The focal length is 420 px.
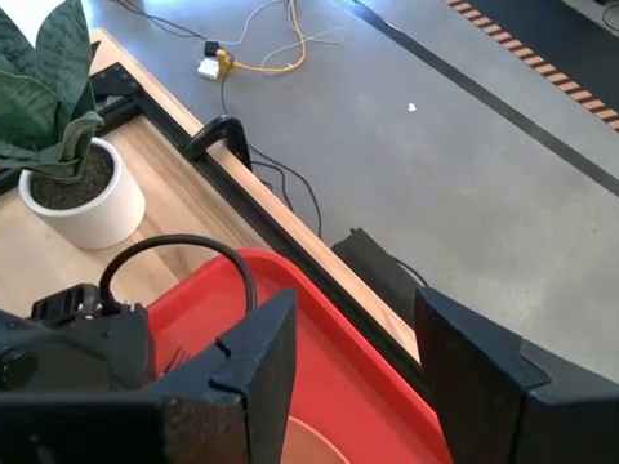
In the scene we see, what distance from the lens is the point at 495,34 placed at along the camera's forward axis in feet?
6.321

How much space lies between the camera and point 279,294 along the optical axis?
0.325ft

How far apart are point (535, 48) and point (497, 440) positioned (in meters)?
2.265

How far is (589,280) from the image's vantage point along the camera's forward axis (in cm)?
136.9

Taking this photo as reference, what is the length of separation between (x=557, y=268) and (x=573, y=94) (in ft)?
2.817

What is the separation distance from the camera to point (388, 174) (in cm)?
155.8

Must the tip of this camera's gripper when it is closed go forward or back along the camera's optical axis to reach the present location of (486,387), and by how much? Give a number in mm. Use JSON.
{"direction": "back", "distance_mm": 40}

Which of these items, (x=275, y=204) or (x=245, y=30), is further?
(x=245, y=30)

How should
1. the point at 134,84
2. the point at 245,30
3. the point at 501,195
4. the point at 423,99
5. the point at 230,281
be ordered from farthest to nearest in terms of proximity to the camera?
the point at 245,30, the point at 423,99, the point at 501,195, the point at 134,84, the point at 230,281

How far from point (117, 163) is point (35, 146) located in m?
0.076

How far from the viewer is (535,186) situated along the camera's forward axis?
1.539 meters

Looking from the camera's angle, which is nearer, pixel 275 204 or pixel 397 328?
pixel 397 328

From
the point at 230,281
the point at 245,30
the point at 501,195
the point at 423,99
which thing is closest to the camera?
the point at 230,281

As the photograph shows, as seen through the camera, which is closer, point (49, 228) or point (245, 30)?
point (49, 228)

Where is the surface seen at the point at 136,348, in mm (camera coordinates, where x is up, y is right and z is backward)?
(-68, -101, -246)

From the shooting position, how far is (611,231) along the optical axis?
1.454 m

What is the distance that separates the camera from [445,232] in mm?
1449

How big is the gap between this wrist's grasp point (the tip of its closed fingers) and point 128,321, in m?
0.201

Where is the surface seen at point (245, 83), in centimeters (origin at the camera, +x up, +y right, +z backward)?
(62.4, -26.6, -175.6)

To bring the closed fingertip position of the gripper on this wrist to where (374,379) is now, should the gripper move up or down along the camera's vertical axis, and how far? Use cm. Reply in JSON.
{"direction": "down", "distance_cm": 11.8}

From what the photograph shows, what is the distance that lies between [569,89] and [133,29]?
6.396 ft

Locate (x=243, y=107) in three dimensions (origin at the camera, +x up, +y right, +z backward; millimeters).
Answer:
(502, -267, -1692)

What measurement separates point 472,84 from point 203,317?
173.7 centimetres

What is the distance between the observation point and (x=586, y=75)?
1.812 meters

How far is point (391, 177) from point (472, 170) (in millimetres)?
317

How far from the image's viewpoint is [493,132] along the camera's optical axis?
1658mm

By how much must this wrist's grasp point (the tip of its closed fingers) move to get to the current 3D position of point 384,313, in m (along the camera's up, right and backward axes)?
(-0.063, 0.061, -0.305)
